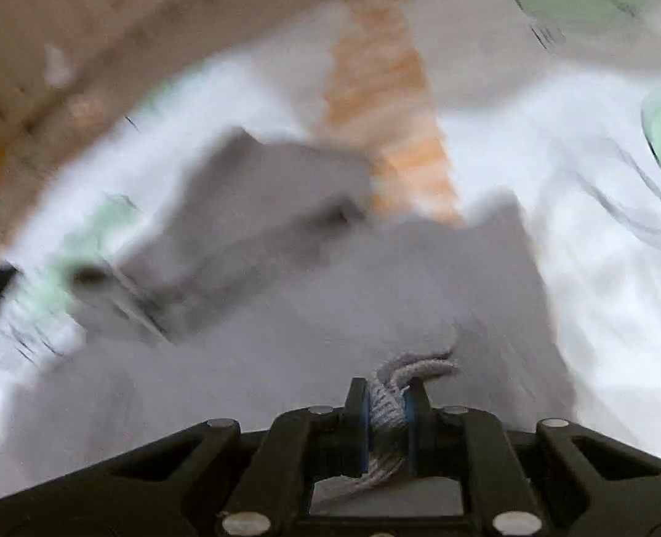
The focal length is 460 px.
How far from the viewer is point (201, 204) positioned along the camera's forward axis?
34.7 centimetres

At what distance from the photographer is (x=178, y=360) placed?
0.255 meters

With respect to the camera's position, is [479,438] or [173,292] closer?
[479,438]

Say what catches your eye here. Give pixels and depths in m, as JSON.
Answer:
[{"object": "grey garment", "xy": [281, 324], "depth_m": 0.232}]

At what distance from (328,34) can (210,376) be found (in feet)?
1.664

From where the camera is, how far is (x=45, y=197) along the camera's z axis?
0.857 meters

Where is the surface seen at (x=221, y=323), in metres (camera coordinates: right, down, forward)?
(-0.062, 0.031, 0.253)

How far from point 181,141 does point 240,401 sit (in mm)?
478

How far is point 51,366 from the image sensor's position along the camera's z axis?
0.323m

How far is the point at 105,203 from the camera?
62.5 centimetres

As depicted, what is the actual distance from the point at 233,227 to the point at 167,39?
1.039 metres

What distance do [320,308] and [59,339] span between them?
1.079 ft

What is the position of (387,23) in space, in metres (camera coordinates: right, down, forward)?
(0.061, -0.298, 0.496)

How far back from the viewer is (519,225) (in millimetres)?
200

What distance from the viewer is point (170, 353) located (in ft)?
0.860

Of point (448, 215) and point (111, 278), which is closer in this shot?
point (448, 215)

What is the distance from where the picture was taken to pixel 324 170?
0.955 feet

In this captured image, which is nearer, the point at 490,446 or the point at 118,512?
the point at 118,512
